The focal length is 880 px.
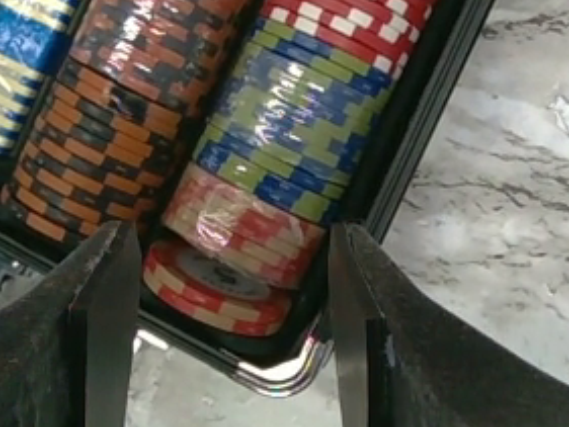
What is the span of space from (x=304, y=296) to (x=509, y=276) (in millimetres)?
61

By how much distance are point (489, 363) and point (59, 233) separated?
153 millimetres

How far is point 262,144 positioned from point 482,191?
7.2cm

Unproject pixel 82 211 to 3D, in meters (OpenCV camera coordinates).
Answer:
(-0.051, -0.001, 0.221)

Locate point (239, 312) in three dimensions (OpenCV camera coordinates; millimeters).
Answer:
(-11, 24, 217)

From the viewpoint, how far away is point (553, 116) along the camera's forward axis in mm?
243

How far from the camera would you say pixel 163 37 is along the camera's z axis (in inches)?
8.55

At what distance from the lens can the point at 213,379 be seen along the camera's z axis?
26.3 cm

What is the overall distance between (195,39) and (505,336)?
0.384 feet

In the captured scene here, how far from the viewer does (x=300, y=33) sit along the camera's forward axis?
0.208m

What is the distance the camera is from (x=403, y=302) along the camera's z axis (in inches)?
4.21

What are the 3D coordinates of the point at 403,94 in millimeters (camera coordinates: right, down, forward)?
(30, -30, 220)

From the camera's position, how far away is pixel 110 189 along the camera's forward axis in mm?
222

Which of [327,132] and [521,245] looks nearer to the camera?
[327,132]

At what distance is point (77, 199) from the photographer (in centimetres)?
22.1

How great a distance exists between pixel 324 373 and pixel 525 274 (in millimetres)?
63

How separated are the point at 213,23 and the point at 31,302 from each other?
129 millimetres

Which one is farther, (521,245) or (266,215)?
(521,245)

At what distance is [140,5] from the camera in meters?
0.216

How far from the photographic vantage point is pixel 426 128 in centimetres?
21.6
